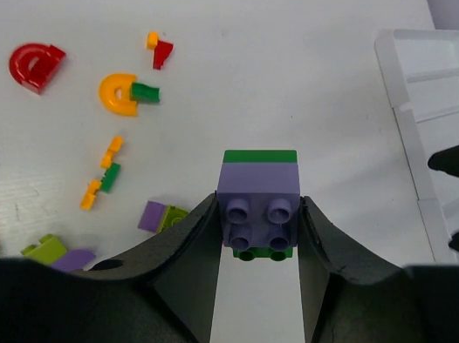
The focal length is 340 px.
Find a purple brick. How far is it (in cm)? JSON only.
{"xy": [258, 194], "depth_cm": 13.1}
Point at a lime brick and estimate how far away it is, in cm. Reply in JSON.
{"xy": [233, 157], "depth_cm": 15.2}
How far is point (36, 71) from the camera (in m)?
0.334
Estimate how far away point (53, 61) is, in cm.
34.2
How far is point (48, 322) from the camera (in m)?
0.040
